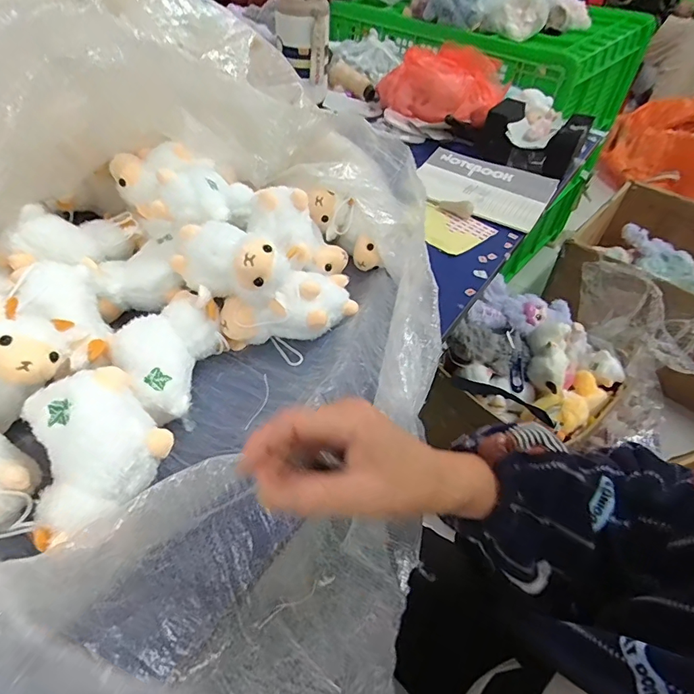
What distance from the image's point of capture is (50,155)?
0.43m

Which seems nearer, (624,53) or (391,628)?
(391,628)

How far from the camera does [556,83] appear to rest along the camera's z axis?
0.90 metres

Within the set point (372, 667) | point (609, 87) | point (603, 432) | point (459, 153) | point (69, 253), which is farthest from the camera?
point (609, 87)

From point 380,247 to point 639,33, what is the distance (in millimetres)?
1134

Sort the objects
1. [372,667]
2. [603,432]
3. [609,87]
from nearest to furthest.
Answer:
[372,667] → [603,432] → [609,87]

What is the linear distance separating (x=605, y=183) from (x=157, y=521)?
6.571 feet

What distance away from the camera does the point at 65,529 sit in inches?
10.68

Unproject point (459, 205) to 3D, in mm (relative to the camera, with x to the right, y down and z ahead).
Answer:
(156, -197, 629)

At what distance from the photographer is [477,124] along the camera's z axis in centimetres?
76.9

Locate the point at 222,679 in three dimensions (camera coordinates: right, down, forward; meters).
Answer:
(-0.074, 0.196, 0.267)

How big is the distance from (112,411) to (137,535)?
80 mm

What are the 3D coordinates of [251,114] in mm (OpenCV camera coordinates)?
(-104, -255, 495)

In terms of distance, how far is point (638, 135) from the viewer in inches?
77.28

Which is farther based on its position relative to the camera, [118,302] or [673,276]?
[673,276]

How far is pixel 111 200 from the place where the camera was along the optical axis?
52.1 centimetres

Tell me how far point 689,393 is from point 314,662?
109.8 centimetres

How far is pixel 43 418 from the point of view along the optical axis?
0.943ft

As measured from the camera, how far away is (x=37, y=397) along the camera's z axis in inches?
11.71

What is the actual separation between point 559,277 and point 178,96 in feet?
3.48

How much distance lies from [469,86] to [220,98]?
1.686 feet

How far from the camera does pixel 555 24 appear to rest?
101.5 cm

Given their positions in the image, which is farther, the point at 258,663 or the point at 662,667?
the point at 258,663
